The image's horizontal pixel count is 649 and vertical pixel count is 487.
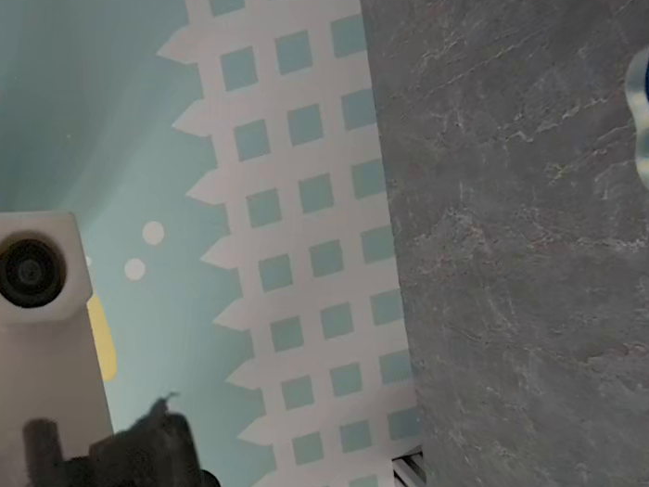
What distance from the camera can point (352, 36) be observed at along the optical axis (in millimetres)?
628

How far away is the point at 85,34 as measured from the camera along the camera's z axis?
54.8cm

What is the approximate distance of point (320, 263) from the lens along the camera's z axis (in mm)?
651

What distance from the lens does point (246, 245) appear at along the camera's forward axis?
62.5cm

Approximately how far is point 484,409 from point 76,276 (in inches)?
15.46

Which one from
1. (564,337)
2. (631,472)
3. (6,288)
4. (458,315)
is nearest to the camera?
(6,288)

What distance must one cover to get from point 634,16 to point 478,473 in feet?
1.062

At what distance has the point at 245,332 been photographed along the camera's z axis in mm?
637

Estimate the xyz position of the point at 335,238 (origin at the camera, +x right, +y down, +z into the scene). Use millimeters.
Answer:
(4, -3, 651)

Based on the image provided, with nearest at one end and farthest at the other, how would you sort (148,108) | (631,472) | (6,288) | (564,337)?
(6,288)
(631,472)
(564,337)
(148,108)

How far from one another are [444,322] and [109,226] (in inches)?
11.74

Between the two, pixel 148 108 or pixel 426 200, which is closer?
pixel 426 200

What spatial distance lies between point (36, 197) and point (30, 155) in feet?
0.120

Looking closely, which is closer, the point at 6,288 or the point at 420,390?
the point at 6,288

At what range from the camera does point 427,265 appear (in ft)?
1.755

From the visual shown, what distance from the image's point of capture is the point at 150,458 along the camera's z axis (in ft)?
0.280

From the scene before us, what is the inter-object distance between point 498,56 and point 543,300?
0.127 meters

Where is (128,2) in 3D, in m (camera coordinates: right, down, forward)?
(-0.173, -0.201, 0.557)

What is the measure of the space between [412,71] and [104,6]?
26.6 cm

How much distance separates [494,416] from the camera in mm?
490

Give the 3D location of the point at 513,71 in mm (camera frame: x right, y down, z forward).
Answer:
(89, -81, 397)

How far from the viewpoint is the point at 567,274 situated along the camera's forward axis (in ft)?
1.273
